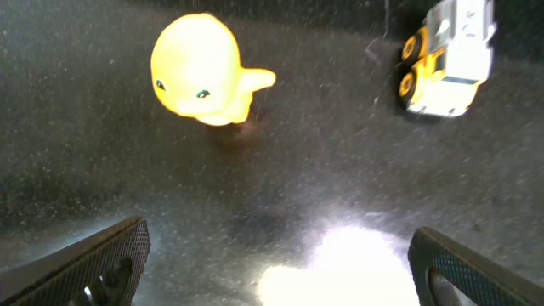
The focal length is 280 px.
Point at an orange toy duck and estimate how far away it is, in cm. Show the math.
Pixel: (205, 81)
Opposite edges: (170, 111), (236, 41)
Apparent size = √((236 - 170)² + (111 - 41)²) = 96 px
True size ≈ 6.6 cm
Depth = focal length × true size / apparent size = 280 × 6.6 / 96 = 19.2 cm
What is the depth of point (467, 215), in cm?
28.2
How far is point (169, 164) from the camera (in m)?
0.29
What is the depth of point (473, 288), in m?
0.07
